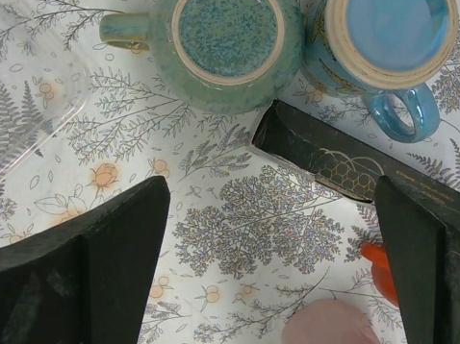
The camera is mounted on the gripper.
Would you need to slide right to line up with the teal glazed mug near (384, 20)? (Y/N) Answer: Y
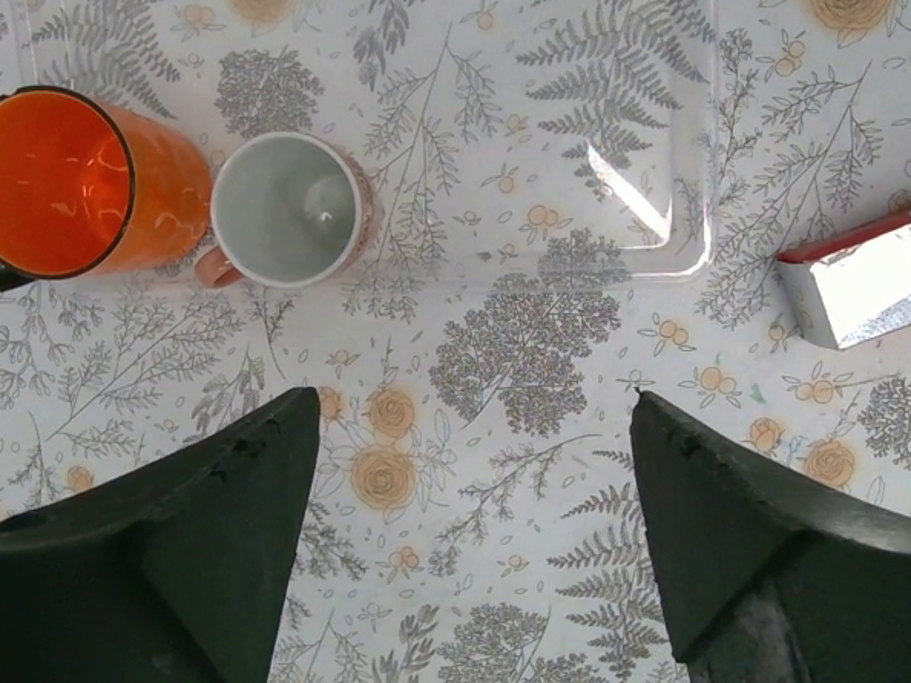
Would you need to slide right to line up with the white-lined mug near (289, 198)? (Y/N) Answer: N
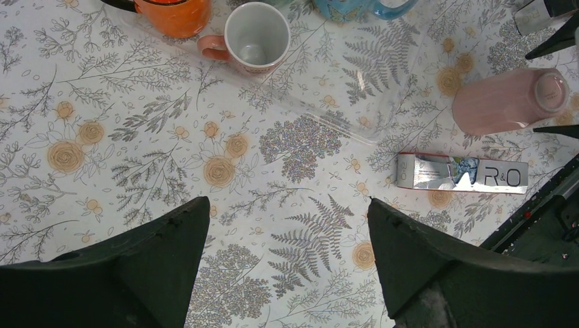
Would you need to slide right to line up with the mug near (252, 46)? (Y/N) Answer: N
